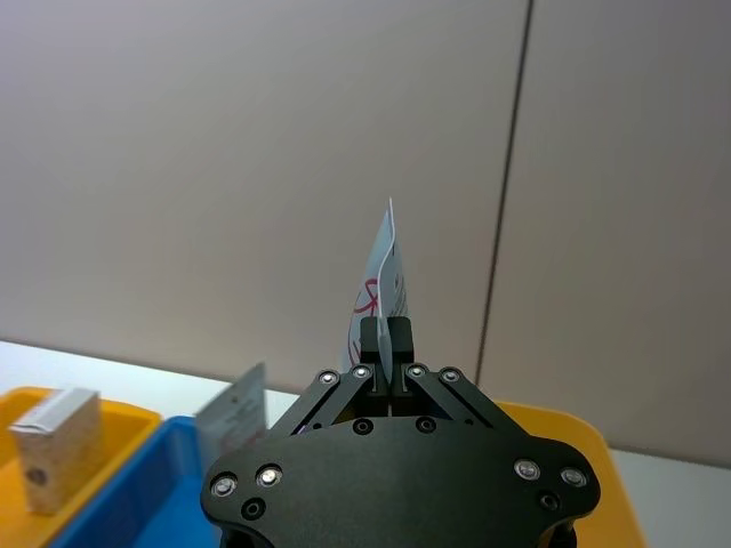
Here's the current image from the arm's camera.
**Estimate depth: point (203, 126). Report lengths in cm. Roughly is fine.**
46 centimeters

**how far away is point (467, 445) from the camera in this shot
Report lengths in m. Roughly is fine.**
0.11 meters

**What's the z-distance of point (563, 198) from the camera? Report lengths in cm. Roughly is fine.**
40 centimeters

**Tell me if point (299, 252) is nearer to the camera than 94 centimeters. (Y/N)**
Y

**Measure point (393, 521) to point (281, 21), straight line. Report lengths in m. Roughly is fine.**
0.43 meters

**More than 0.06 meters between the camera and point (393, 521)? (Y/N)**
Y

